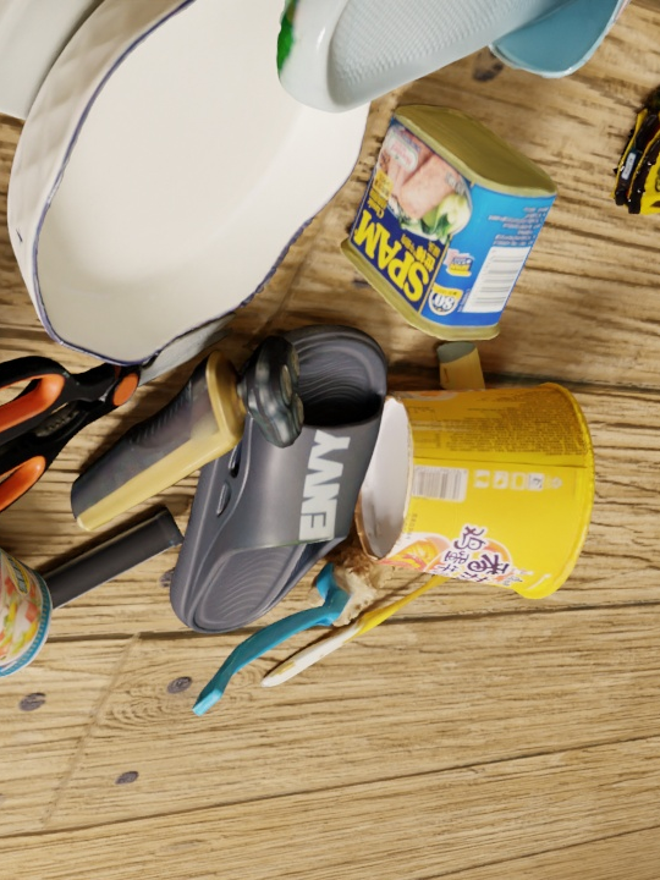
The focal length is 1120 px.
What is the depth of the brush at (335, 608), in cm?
73.1
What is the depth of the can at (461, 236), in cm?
57.5
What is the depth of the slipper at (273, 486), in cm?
71.1
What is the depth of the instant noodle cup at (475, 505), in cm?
70.9
